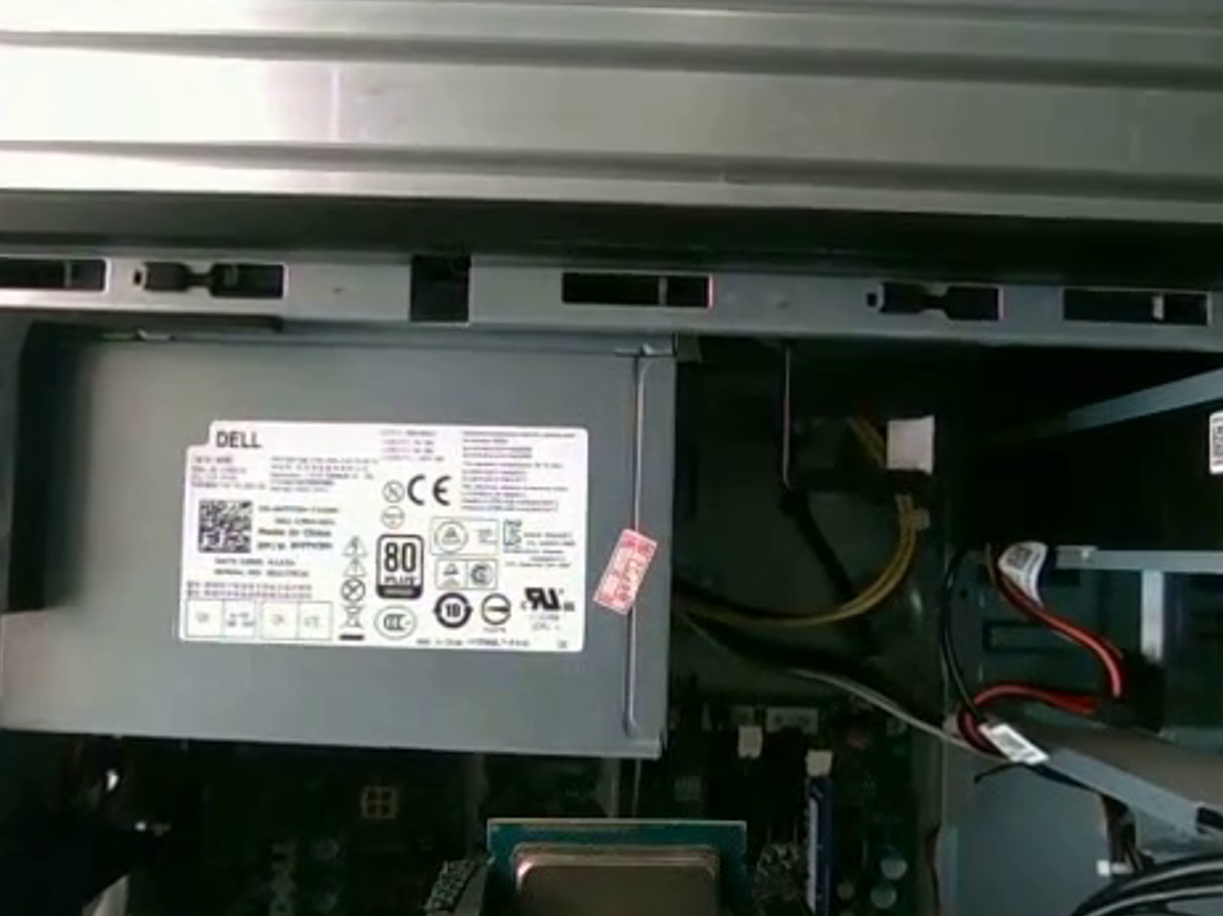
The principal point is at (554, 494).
What is the position of the power supply expressed in the camera frame? Axes: x forward, y left, z up. Answer in millimetres.
Answer:
(201, 39, -10)
